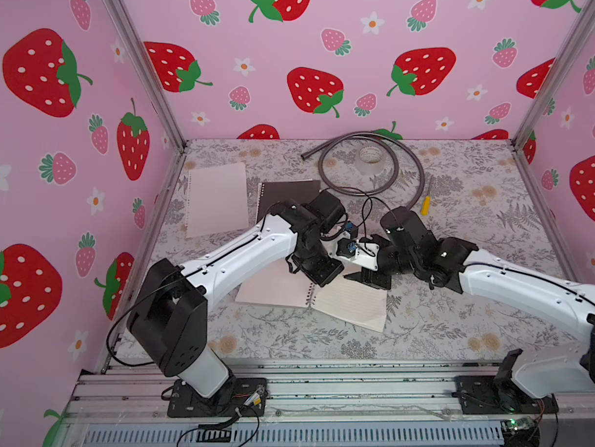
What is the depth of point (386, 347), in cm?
82.3
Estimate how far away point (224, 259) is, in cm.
49.4
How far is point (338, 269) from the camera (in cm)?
71.9
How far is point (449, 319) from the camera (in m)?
0.862
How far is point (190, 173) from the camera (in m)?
1.152
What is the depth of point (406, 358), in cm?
80.8
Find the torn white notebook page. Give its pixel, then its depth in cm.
(217, 196), 109.6 cm
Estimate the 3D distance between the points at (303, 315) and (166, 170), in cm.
70.2
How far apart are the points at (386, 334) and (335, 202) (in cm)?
38.2
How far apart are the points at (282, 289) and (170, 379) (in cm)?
41.7
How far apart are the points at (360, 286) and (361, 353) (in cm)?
20.3
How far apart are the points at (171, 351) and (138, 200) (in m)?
0.706
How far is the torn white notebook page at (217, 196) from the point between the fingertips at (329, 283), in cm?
48.4
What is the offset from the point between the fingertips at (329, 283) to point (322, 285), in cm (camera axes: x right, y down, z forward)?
-1.3, -2.7, -10.5
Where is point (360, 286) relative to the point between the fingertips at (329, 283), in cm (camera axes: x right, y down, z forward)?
6.4, -1.9, -8.7
